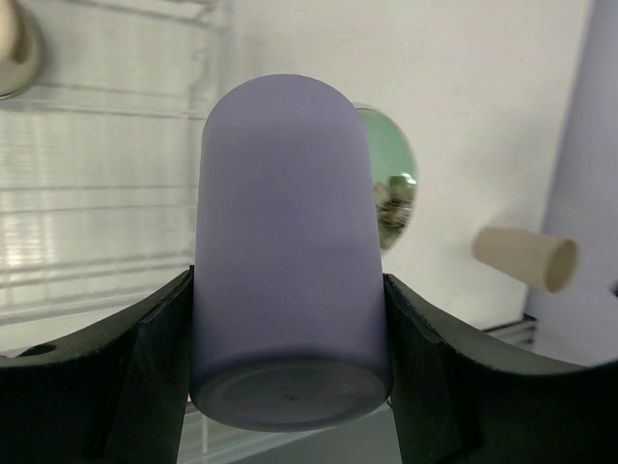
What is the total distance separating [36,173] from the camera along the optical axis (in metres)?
0.32

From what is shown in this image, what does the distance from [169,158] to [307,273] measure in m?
0.31

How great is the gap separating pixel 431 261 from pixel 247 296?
0.53 meters

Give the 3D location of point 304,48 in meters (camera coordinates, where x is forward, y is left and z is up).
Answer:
(0.411, 0.003, 0.203)

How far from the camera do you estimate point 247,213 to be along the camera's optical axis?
11.6 centimetres

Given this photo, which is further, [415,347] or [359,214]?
[359,214]

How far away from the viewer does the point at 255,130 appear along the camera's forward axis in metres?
0.13

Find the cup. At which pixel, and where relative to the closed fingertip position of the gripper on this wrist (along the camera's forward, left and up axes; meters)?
[285, 243], offset (-0.039, 0.001, 0.015)

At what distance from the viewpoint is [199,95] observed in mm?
370

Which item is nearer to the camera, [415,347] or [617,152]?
[415,347]

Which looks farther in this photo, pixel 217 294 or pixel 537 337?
pixel 537 337

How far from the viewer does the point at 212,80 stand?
0.37 m

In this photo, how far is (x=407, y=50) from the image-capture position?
478 millimetres

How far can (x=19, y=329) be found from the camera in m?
0.34

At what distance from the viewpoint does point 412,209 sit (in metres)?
0.55

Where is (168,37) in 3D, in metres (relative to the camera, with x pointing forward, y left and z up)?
(0.345, 0.128, 0.182)

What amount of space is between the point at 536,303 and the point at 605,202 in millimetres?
241

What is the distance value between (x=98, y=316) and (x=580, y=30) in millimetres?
849
